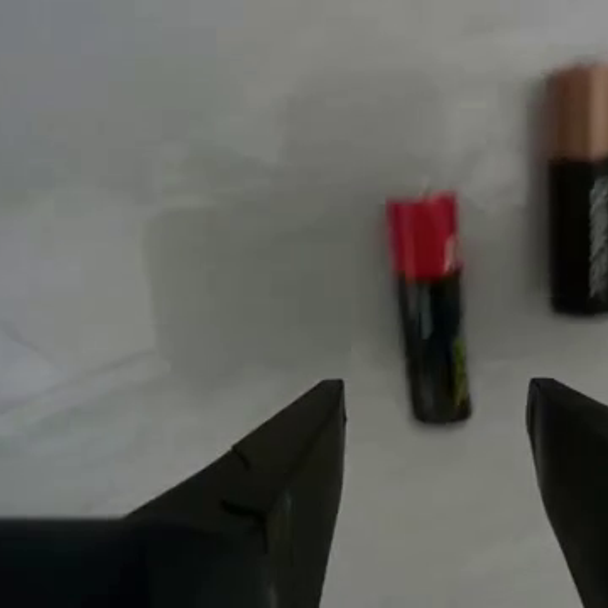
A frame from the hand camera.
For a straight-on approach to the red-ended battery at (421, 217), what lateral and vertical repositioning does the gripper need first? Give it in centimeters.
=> 0.2 cm to the left, then 3.4 cm up
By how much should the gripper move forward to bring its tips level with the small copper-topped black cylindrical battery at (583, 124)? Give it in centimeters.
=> 2.1 cm
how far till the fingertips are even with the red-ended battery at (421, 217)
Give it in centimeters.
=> 1.7 cm
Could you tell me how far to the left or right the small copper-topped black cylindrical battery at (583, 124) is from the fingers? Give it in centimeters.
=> 3.1 cm to the right
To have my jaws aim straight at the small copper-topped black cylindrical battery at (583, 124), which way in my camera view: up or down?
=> up
